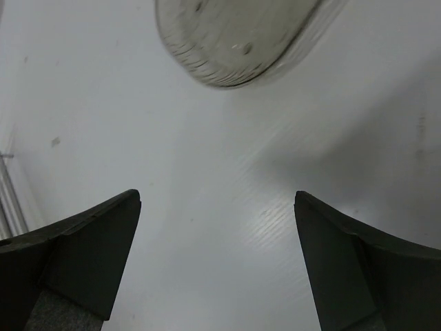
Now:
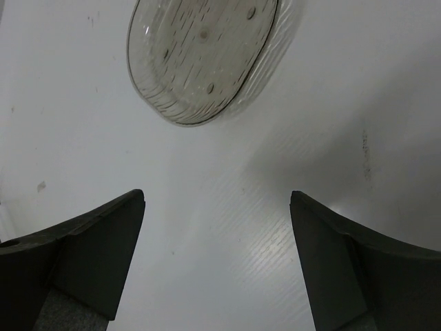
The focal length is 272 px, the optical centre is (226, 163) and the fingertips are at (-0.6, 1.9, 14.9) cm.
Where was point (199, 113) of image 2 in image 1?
[232, 75]
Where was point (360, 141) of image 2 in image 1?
[415, 119]
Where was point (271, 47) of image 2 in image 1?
[324, 5]
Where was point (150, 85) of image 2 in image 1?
[178, 41]
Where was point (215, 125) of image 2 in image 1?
[249, 89]
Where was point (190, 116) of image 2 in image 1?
[222, 78]
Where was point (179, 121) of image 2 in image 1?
[210, 83]
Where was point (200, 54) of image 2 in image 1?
[238, 8]
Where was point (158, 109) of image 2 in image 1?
[188, 68]
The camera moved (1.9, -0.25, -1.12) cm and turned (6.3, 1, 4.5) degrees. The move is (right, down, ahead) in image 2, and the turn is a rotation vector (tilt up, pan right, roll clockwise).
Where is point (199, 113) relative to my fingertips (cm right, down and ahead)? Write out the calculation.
Match in image 1: (232, 75)
Lens distortion: small
With the camera's turn undone = (232, 75) rotated by (-6.3, -1, -4.5) degrees = (222, 107)
Disparity in x = 222 - 199 = 23 px
Pixels from centre = 222 - 226 = -4 px
Depth = (focal length × move right - pixels from centre × move ahead) / disparity = (272 × 1.9 - (-4) × (-1.12)) / 23 = (516.8 - 4.48) / 23 = 512.32 / 23 = 22.3 cm
Right of the camera = (x - centre x) × depth / focal length = (199 - 226) × 22.3 / 272 = -2.2 cm
Down from the camera = (y - centre y) × depth / focal length = (113 - 163) × 22.3 / 272 = -4.1 cm
Offset = (right, down, depth) - fingertips = (-2.2, -4.1, 22.3) - (-0.6, 1.9, 14.9) = (-1.6, -6.0, 7.4) cm
Between the fingers? no
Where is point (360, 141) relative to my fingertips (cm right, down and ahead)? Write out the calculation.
Match in image 1: (415, 119)
Lens distortion: small
With the camera's turn undone = (415, 119) rotated by (-6.3, -1, -4.5) degrees = (403, 136)
Disparity in x = 403 - 360 = 43 px
Pixels from centre = 403 - 226 = 177 px
Depth = (focal length × move right - pixels from centre × move ahead) / disparity = (272 × 1.9 - 177 × (-1.12)) / 43 = (516.8 - (-198.24)) / 43 = 715.04 / 43 = 16.6 cm
Right of the camera = (x - centre x) × depth / focal length = (360 - 226) × 16.6 / 272 = 8.2 cm
Down from the camera = (y - centre y) × depth / focal length = (141 - 163) × 16.6 / 272 = -1.3 cm
Offset = (right, down, depth) - fingertips = (8.2, -1.3, 16.6) - (-0.6, 1.9, 14.9) = (8.8, -3.2, 1.7) cm
Between the fingers? no
